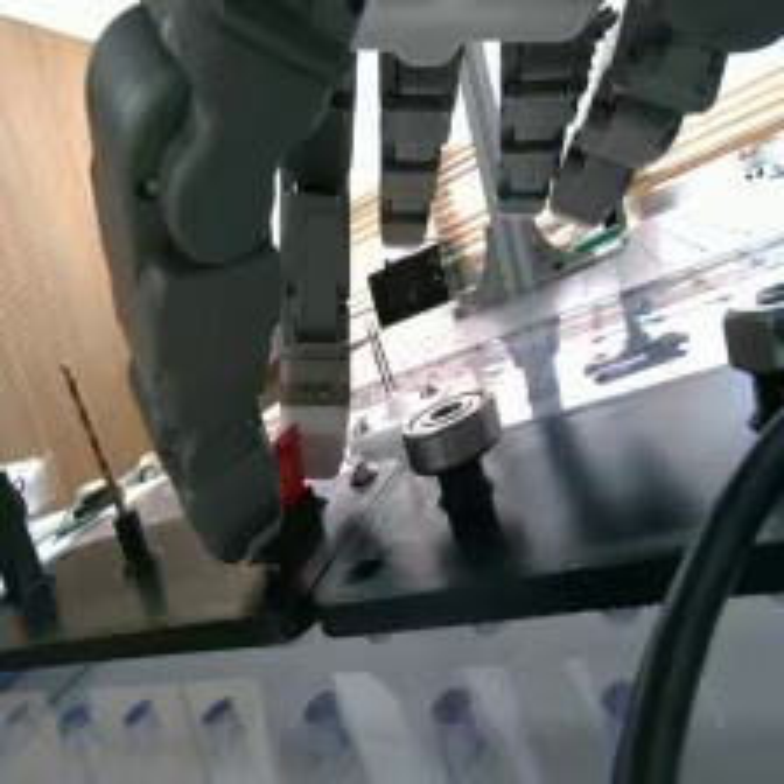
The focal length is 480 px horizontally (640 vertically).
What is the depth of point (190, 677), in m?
0.110
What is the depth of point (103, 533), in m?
0.285
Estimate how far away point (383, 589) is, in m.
0.095
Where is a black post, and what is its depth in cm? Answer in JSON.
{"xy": [470, 498], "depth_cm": 11.1}
